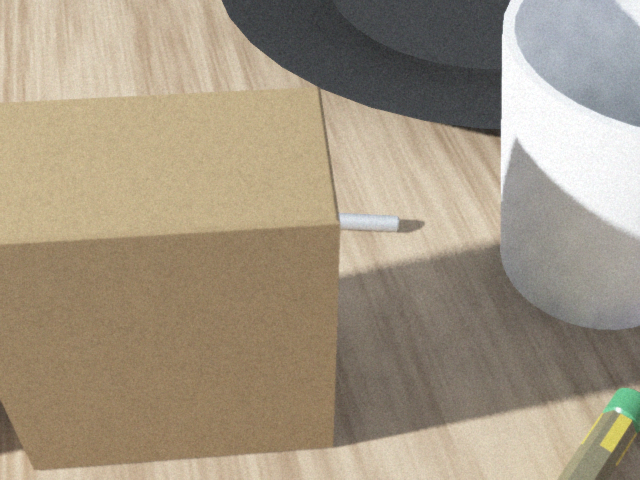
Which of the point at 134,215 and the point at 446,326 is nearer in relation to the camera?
the point at 134,215

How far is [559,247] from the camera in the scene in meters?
0.251

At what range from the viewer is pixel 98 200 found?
0.596 ft

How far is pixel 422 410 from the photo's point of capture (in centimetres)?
25.3

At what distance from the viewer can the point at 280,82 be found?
0.362m

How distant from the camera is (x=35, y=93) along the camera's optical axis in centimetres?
35.6

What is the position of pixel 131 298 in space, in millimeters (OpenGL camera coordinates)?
(-41, -13, -190)

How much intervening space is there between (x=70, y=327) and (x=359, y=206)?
0.140m

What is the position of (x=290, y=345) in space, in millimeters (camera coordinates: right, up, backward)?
(-7, -25, -207)

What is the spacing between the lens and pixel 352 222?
0.983 ft

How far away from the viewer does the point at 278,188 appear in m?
0.185

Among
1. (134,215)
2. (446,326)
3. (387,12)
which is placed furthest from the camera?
(387,12)

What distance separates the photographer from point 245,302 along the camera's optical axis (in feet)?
0.637

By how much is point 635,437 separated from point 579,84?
0.113 m

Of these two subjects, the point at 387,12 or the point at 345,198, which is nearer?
the point at 345,198

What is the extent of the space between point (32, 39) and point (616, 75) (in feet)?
0.815

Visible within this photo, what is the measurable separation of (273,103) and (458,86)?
15.6 cm

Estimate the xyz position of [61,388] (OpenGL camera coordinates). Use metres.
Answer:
(-0.063, -0.036, -0.212)

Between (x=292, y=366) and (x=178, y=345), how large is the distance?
29mm

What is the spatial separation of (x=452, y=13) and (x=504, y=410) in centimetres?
20.6

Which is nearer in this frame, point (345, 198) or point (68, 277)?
point (68, 277)

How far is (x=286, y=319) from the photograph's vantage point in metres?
0.200

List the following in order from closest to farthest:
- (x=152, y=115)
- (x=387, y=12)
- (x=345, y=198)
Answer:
(x=152, y=115), (x=345, y=198), (x=387, y=12)
